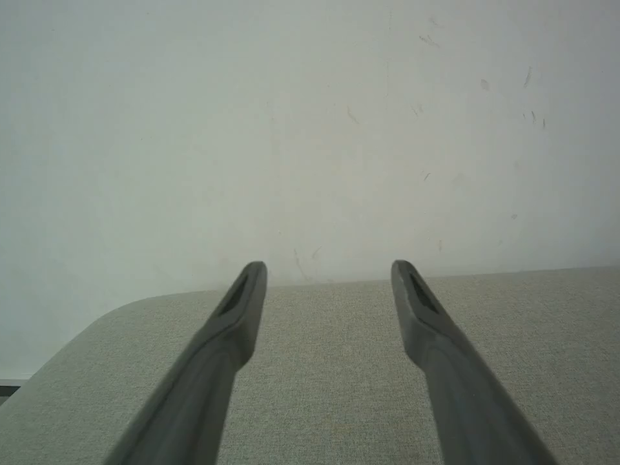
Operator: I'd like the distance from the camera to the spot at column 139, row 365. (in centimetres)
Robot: about 36.1 cm
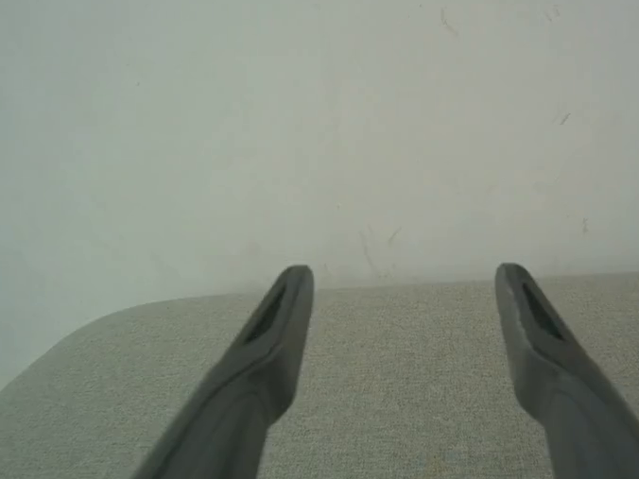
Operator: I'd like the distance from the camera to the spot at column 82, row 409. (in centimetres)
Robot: about 38.3 cm
